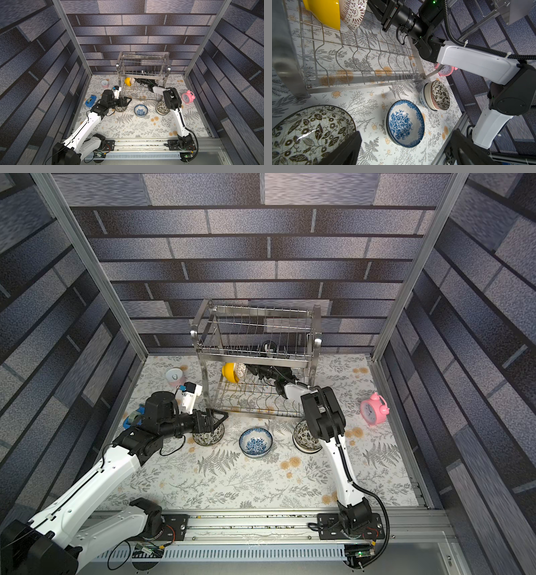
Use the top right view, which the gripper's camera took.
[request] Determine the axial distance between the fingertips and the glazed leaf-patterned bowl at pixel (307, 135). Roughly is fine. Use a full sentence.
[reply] To be level with the glazed leaf-patterned bowl at pixel (307, 135), the gripper must still advance 6 centimetres.
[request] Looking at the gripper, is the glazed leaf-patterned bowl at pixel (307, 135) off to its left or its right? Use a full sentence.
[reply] With the gripper as reference, the glazed leaf-patterned bowl at pixel (307, 135) sits to the left.
